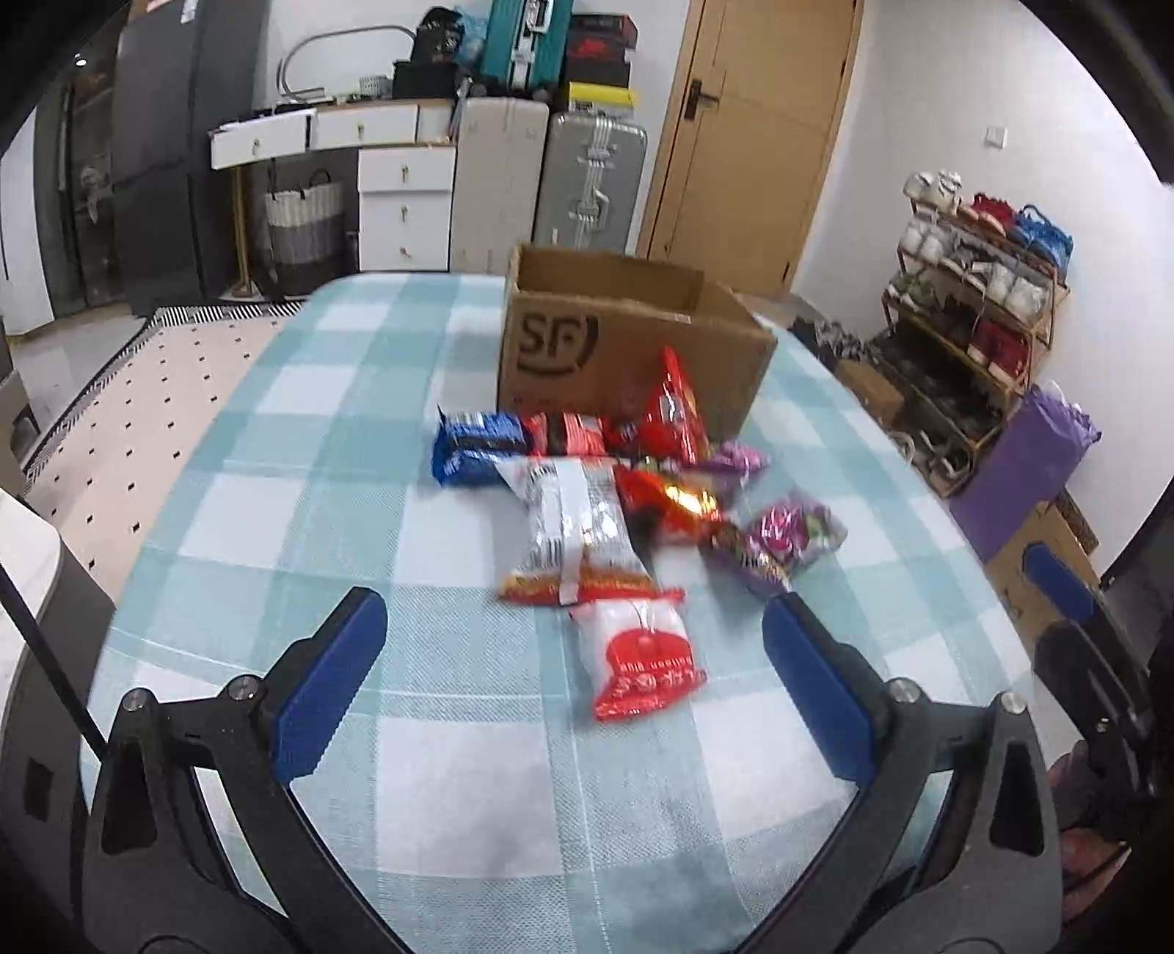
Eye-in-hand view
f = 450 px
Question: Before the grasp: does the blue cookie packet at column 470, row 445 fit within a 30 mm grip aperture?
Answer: Nope

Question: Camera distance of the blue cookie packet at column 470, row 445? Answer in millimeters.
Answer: 292 mm

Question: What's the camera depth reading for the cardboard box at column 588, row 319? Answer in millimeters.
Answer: 302 mm

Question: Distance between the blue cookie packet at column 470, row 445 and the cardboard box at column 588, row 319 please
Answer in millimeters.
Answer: 118 mm

